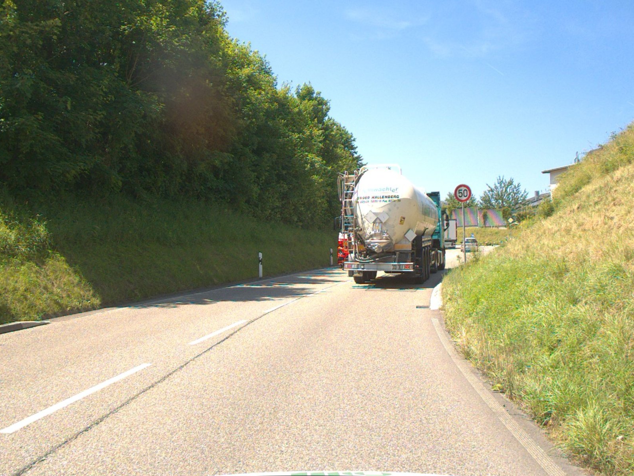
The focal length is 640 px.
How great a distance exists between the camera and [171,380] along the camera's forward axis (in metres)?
7.12

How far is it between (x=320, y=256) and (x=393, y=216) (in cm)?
2234

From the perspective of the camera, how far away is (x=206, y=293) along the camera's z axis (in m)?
19.0

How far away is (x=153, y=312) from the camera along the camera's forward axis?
45.0 ft

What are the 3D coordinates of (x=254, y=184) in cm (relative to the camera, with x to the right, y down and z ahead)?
(-365, -296, 3740)

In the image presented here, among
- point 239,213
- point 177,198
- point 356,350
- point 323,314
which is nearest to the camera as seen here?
point 356,350

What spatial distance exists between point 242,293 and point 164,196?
11.1 metres

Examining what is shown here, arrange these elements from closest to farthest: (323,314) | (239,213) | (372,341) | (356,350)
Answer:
1. (356,350)
2. (372,341)
3. (323,314)
4. (239,213)

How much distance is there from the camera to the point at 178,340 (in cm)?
984

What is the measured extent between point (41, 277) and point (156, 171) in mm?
13516

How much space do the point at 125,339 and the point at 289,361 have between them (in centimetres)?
315

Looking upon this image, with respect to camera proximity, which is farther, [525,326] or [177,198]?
[177,198]

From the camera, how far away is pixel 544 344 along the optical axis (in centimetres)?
681

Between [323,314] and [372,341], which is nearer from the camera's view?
[372,341]

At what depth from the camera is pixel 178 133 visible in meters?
28.0

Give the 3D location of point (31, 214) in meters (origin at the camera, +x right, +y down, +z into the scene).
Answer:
(-7.68, -0.62, 17.11)

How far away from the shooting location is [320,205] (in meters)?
47.8

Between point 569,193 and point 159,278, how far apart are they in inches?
531

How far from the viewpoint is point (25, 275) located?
554 inches

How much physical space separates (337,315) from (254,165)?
28559 millimetres

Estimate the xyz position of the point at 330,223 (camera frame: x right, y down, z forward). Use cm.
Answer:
(107, -113, 5257)

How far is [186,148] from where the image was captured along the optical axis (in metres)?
30.5
